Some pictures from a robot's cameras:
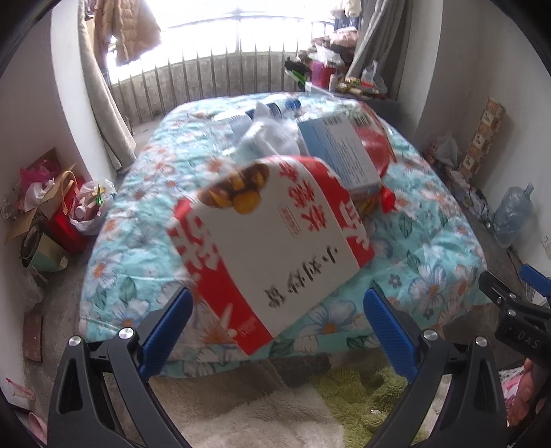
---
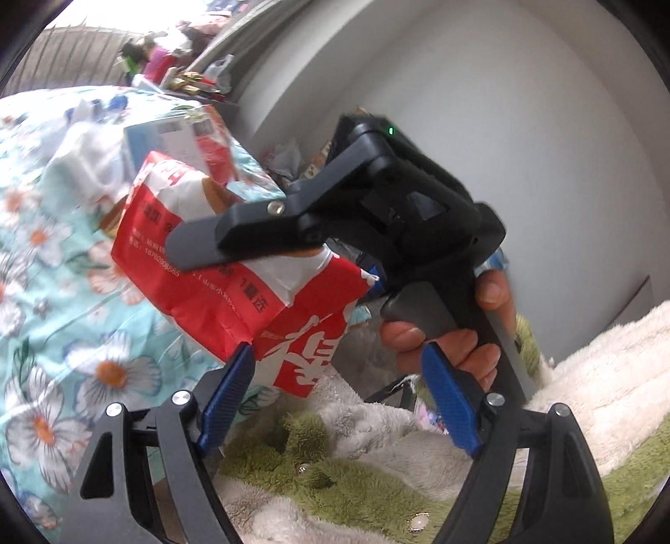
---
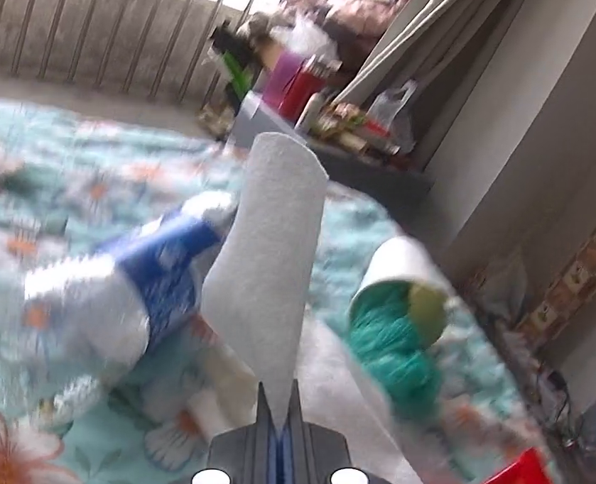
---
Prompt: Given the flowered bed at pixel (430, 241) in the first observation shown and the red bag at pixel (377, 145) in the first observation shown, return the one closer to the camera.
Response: the flowered bed

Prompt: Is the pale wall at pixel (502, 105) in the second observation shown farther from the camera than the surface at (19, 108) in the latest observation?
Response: yes

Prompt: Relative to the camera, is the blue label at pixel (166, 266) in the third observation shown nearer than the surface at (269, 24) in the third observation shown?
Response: yes

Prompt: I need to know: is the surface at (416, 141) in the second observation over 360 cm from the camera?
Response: no

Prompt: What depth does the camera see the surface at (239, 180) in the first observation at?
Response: approximately 16.7 cm

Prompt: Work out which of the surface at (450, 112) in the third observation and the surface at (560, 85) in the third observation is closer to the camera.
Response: the surface at (560, 85) in the third observation

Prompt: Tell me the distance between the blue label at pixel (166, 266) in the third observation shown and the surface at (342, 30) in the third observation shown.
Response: approximately 166.5 cm

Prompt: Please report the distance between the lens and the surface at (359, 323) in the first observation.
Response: approximately 18.3 cm

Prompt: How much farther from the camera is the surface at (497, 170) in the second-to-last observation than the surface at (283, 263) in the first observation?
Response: 123.4 cm

